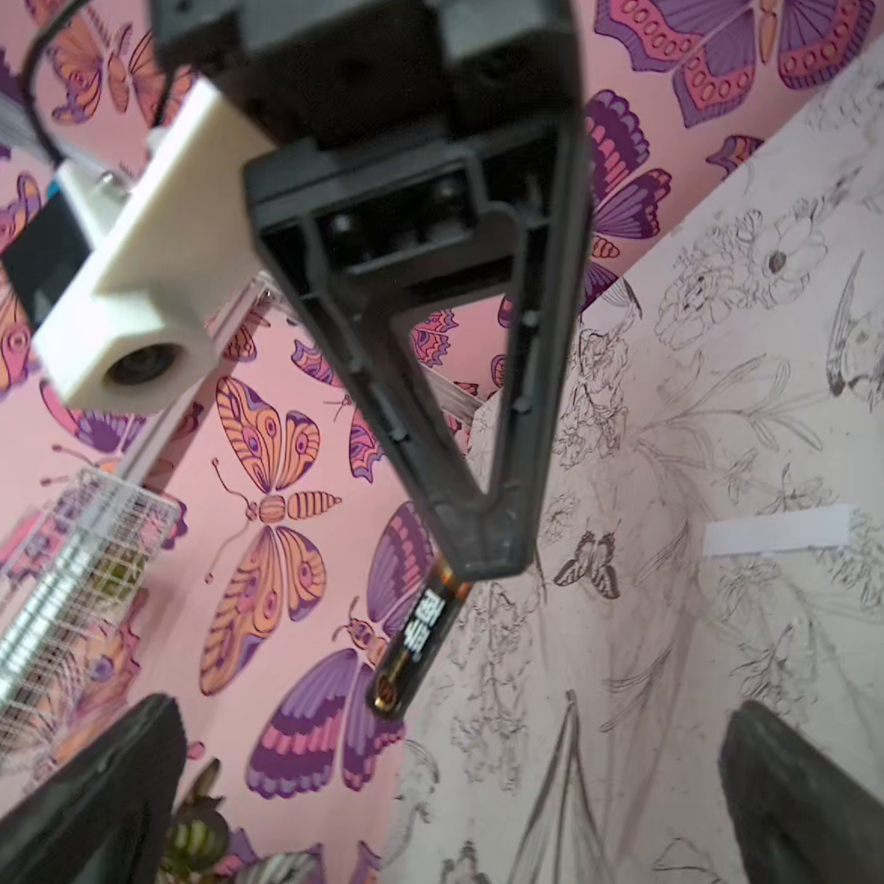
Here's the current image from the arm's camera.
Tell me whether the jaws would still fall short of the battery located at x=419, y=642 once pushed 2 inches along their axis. no
